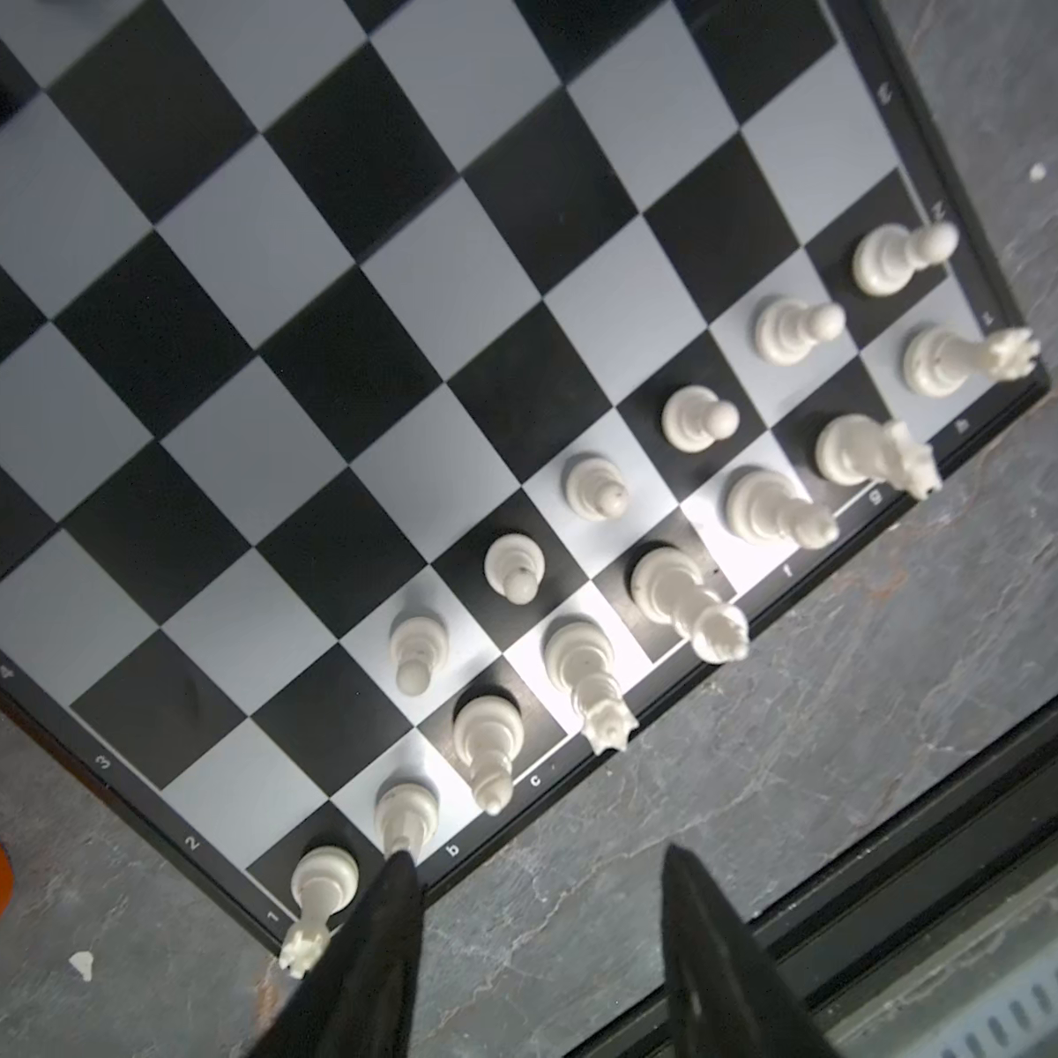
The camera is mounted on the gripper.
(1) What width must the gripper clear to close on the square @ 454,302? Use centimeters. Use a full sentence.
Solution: The physical width of the square @ 454,302 comes out to 3.1 centimeters.
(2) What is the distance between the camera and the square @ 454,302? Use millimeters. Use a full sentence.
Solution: Seen from the camera, the square @ 454,302 lies at a depth of 146 millimeters.
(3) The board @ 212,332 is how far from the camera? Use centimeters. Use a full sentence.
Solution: The board @ 212,332 sits 14.0 centimeters from the camera.
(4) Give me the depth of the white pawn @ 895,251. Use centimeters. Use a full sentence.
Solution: Along the camera's viewing axis, the white pawn @ 895,251 is 14.9 centimeters out.
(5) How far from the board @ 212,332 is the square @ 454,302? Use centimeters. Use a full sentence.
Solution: distance from the square @ 454,302 to the board @ 212,332 is roughly 5.7 centimeters
